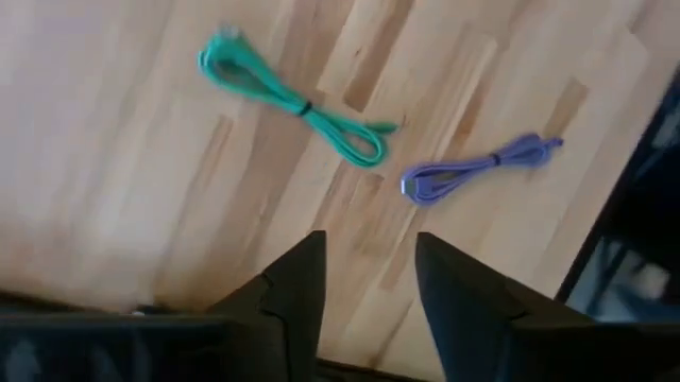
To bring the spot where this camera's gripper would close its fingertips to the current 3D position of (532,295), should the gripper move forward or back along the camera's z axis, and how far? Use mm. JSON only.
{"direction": "back", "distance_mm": 42}

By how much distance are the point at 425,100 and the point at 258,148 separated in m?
0.15

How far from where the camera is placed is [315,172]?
28.4cm

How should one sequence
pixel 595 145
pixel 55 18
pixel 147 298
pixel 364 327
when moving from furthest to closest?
pixel 595 145 → pixel 364 327 → pixel 147 298 → pixel 55 18

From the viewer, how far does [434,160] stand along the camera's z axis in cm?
31.6

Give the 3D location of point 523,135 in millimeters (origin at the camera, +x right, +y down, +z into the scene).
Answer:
(180, -59, 340)

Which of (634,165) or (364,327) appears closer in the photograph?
(364,327)

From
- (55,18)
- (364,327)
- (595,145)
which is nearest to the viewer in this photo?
(55,18)

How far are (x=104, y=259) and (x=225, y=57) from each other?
0.17 meters

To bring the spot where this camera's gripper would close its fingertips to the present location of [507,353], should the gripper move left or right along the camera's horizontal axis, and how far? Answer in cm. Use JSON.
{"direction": "right", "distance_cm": 1.8}

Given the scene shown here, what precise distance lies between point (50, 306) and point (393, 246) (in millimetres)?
272

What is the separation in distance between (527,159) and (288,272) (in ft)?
1.09

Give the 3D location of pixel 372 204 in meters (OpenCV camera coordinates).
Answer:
(0.027, 0.009, 0.307)

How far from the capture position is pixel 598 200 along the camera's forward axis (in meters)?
0.39

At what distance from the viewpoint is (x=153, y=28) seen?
0.23m

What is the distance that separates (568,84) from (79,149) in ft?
1.41

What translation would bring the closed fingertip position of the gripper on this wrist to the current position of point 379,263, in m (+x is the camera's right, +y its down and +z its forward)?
(0.025, 0.046, 0.214)

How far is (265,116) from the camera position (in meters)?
0.26

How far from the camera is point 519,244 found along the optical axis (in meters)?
0.37

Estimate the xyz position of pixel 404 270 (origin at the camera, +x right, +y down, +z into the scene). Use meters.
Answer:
(0.060, 0.074, 0.333)

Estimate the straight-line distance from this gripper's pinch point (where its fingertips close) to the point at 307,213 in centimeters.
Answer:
18.5

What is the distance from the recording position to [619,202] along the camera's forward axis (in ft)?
1.31

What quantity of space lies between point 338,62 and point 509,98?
172 mm

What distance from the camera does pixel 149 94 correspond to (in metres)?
0.24

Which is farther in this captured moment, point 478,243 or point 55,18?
point 478,243

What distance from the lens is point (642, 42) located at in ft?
1.19
